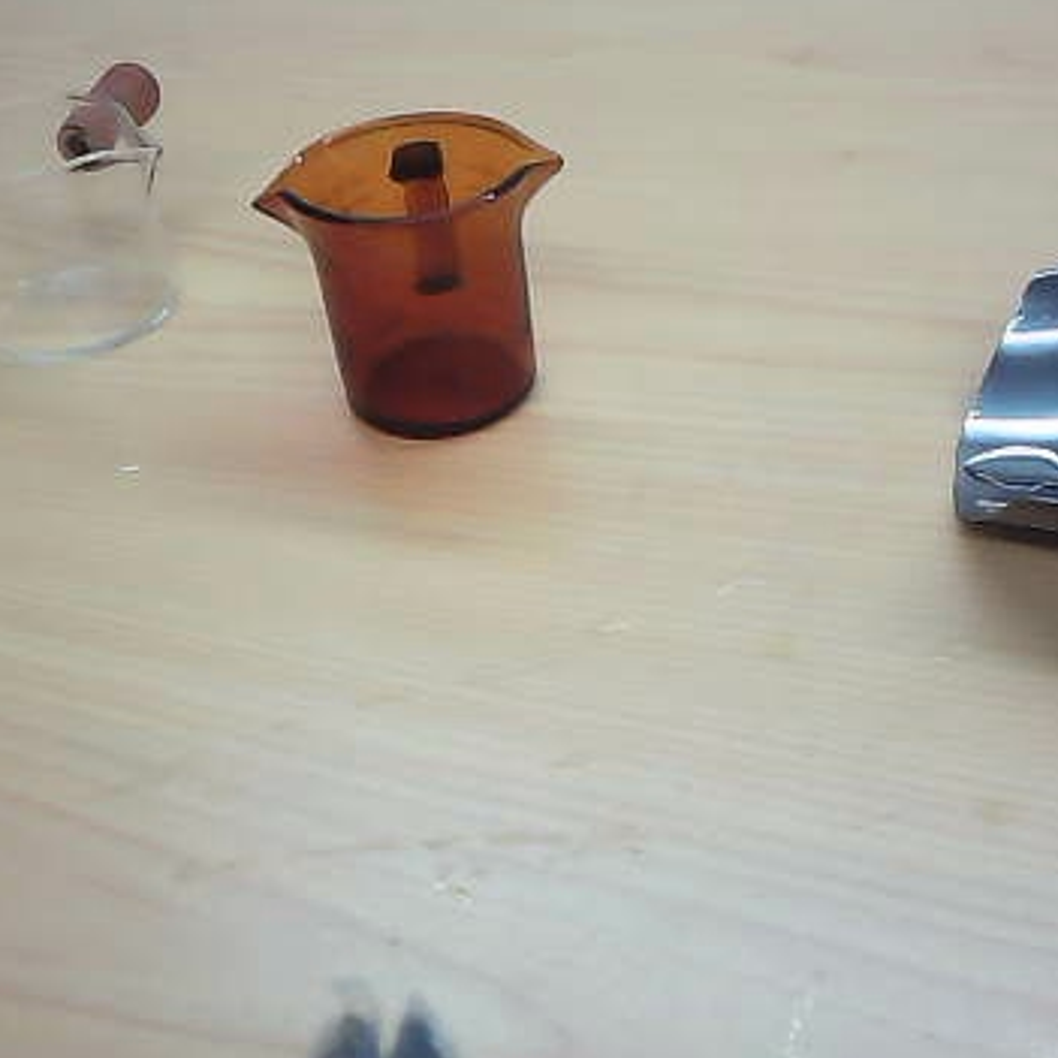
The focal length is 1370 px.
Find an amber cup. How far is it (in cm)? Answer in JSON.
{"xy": [417, 275], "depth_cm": 30.6}
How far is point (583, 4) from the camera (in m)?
0.56
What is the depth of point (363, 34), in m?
0.56
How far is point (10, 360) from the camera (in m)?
0.39
